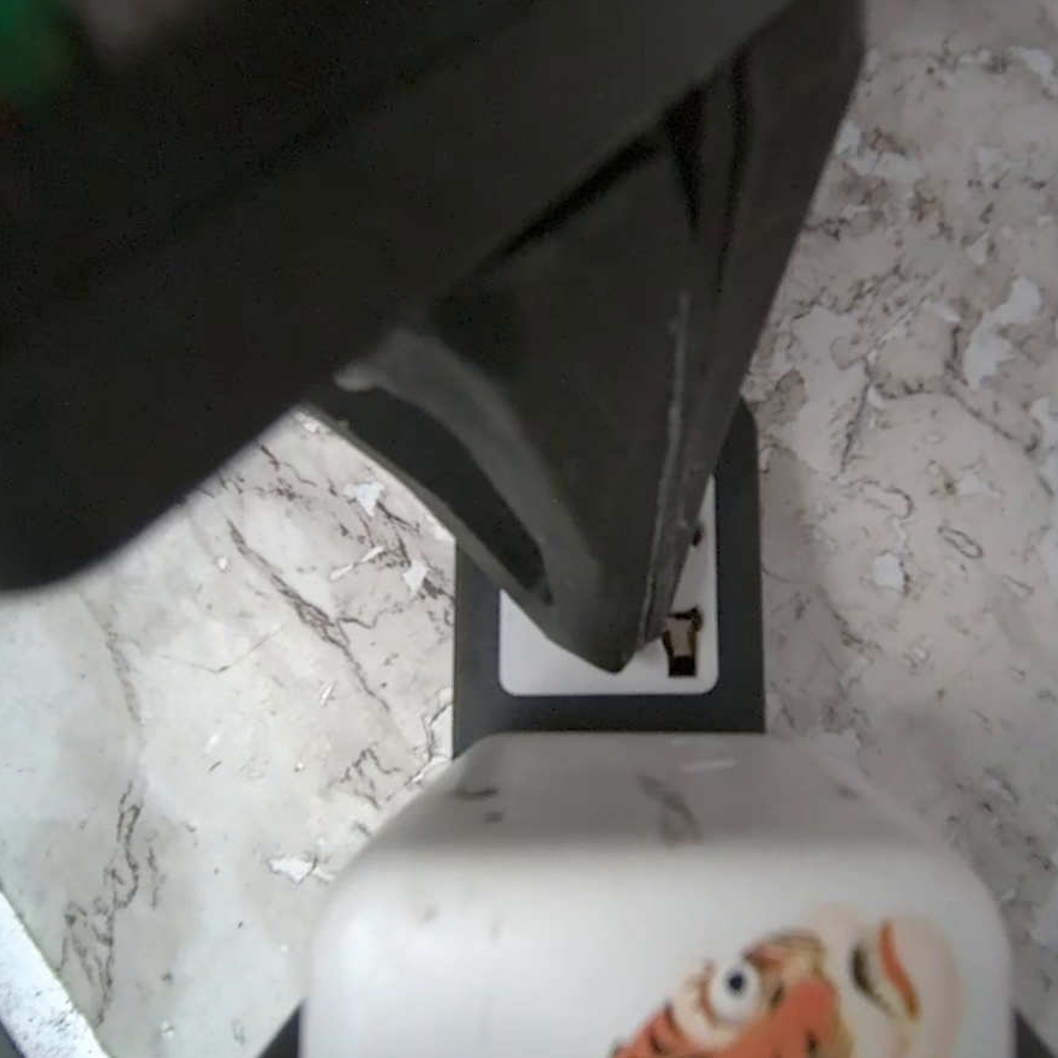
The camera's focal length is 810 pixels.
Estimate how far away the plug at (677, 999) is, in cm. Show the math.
Physical size: about 5.4 cm
Opposite edges: (306, 999), (1010, 999)
Apparent size = 1010 - 306 = 704 px
Depth = focal length * physical size / apparent size = 810 * 5.4 / 704 = 6.2 cm
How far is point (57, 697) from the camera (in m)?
0.162
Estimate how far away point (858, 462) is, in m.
0.158
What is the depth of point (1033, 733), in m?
0.152
